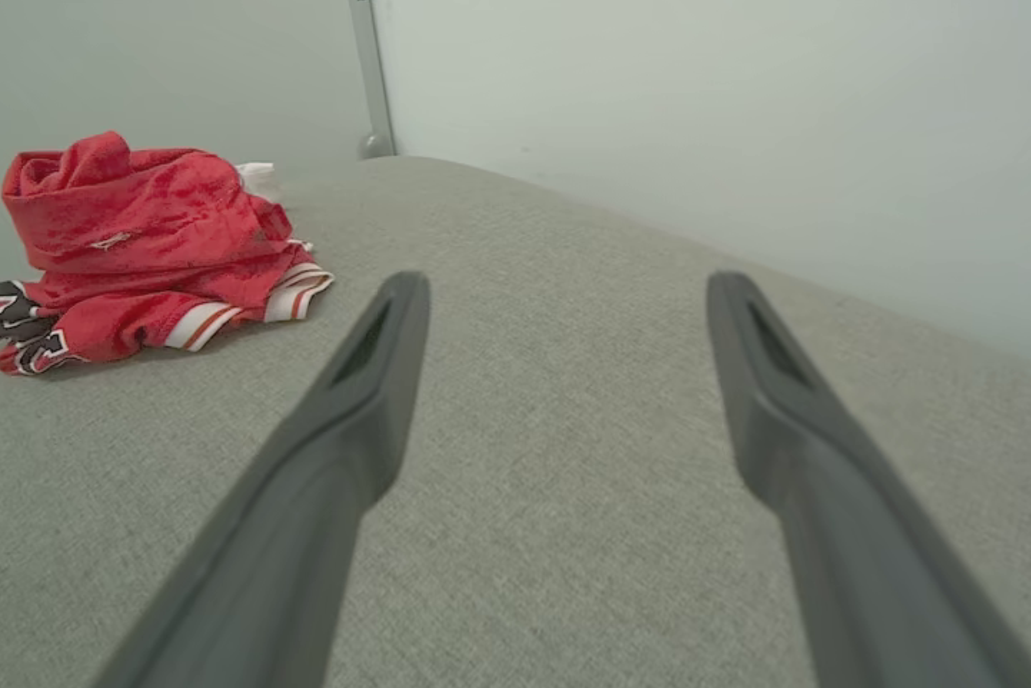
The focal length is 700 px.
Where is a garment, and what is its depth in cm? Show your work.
Pixel: (169, 255)
Edges: (117, 135), (148, 343)
Span in pixels = √((148 − 117)² + (343 − 135)²) = 210 px
True span ≈ 11.7 cm
Distance = focal length × true span ÷ span in pixels = 700 × 11.7 ÷ 210 = 39.0 cm
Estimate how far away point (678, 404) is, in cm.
33.7
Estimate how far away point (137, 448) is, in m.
0.323
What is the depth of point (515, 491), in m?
0.293
